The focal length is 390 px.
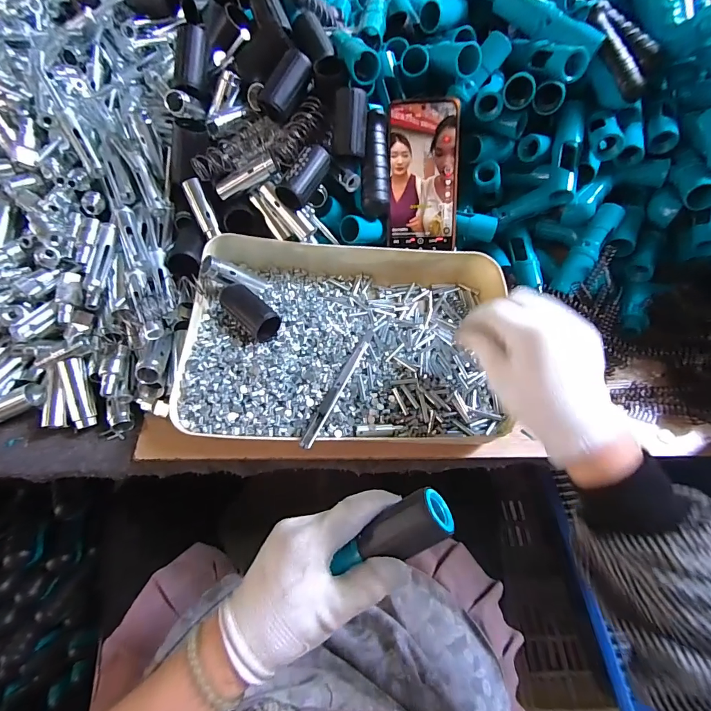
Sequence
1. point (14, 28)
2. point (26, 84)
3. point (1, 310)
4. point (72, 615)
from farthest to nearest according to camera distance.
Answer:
point (72, 615)
point (14, 28)
point (26, 84)
point (1, 310)

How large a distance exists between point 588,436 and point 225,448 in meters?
0.313

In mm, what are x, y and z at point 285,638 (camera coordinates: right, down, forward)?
(-43, 176, 247)

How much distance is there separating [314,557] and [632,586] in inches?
8.60

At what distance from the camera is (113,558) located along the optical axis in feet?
1.655

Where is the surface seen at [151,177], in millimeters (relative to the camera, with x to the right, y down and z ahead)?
(-227, -198, 427)

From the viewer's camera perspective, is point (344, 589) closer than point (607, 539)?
Yes

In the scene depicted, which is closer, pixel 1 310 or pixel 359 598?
pixel 359 598

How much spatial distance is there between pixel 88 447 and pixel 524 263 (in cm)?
52.9

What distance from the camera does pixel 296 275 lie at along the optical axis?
0.460m

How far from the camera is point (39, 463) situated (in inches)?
15.32

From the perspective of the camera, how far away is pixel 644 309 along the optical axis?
44.7 cm

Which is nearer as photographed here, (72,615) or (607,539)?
(607,539)

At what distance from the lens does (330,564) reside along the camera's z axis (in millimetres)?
271

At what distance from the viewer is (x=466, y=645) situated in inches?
17.34

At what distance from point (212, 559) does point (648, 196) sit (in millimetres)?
701

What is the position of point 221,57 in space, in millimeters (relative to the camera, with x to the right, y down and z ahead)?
(-148, -330, 423)

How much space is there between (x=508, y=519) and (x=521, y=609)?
0.127 meters

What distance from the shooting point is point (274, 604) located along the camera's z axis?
25.1cm

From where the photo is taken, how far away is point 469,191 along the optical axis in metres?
0.490

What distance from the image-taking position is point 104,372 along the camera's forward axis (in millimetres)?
376

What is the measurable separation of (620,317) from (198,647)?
0.511 metres

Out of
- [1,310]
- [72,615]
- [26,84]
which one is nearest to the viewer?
[1,310]
